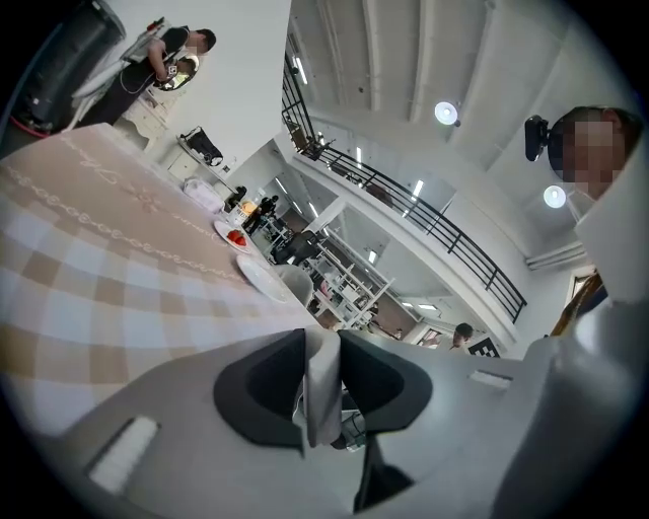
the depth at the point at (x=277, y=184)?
513 centimetres
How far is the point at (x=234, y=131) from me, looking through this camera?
157 centimetres
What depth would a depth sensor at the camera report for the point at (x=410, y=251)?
296 centimetres
